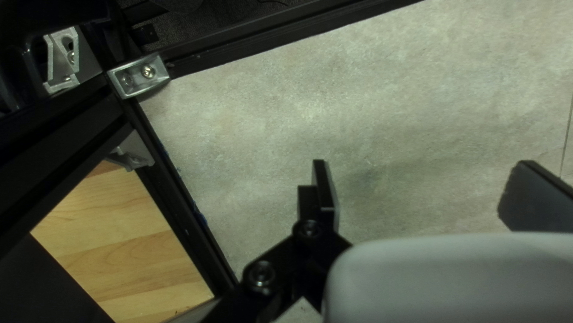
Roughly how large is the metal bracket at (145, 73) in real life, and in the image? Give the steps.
True span ≈ 3.4 cm
Edge pixels: (114, 86), (164, 66)
Apparent span = √((164 − 114)² + (86 − 66)²) = 54 px
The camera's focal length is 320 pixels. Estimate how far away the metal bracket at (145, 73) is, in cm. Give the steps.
Distance from the camera = focal length × true span ÷ apparent span = 320 × 3.4 ÷ 54 = 20.1 cm
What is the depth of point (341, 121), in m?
0.239
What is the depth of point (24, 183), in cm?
13.1
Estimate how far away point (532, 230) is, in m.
0.131
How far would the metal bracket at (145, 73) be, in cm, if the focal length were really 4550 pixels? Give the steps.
Distance from the camera = focal length × true span ÷ apparent span = 4550 × 3.4 ÷ 54 = 286.5 cm
